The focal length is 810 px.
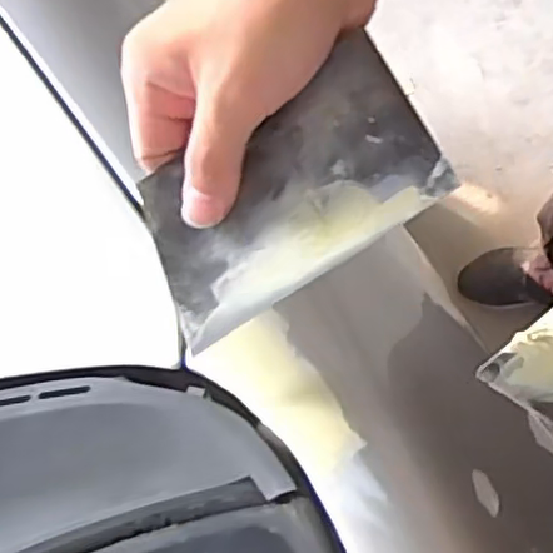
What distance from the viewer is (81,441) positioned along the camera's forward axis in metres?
0.40

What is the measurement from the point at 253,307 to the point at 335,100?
0.09 metres

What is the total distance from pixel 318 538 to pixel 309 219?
0.437 feet

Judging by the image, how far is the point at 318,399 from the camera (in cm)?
37.2

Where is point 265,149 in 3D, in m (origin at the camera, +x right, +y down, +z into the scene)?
(-0.003, -0.052, 0.340)

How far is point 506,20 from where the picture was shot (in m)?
1.40

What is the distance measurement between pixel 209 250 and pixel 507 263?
101.1 cm

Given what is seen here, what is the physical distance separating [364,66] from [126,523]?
0.22m

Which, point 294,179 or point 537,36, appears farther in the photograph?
point 537,36

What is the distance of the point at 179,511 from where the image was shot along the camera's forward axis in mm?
375

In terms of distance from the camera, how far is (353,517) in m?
0.34

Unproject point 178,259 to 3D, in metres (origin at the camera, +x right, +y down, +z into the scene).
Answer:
(-0.040, -0.008, 0.361)

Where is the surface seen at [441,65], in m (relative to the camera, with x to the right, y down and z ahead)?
(0.295, -0.381, 1.428)

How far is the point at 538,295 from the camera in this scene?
47.65 inches

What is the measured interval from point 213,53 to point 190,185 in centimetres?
5.8

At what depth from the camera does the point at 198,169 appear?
32.8 cm

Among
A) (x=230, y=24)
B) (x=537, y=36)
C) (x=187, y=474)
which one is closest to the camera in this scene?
(x=230, y=24)

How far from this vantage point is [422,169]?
317mm

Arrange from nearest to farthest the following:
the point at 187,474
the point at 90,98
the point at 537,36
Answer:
the point at 187,474 → the point at 90,98 → the point at 537,36

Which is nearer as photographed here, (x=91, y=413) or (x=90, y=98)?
(x=91, y=413)

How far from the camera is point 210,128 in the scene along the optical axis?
1.027 ft

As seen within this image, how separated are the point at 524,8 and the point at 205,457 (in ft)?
4.12
